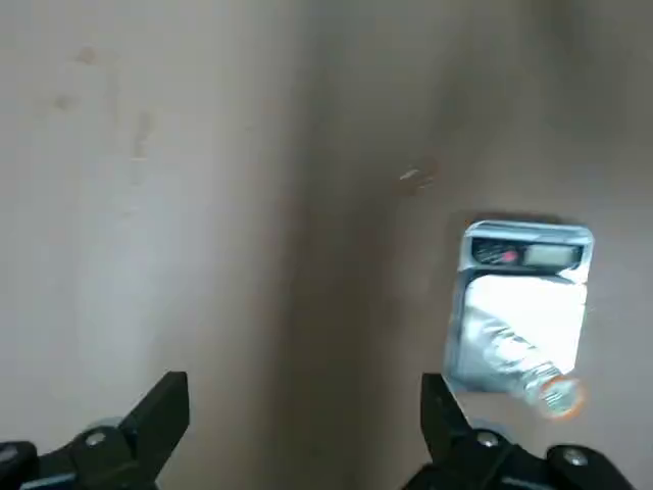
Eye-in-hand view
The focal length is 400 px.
Q1. The balance located at (524, 267): less than 86 centimetres from camera?
A1. yes

Q2. How far away does the spot at (342, 335) sit from the point where this was shot? Don't use digits.
A2. forty-seven centimetres

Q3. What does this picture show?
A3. A small silver digital scale with a shiny, clear-looking object on its lower end sits on a smudged, greyish surface, with two black gripper fingers at the bottom edge.

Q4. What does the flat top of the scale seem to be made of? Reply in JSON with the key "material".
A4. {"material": "shiny metal"}

Q5. I'd like to know the distance between the spot at (200, 278) and the balance located at (524, 267). Don't use digits.
A5. thirty-seven centimetres

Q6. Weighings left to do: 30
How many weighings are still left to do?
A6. 30 weighings

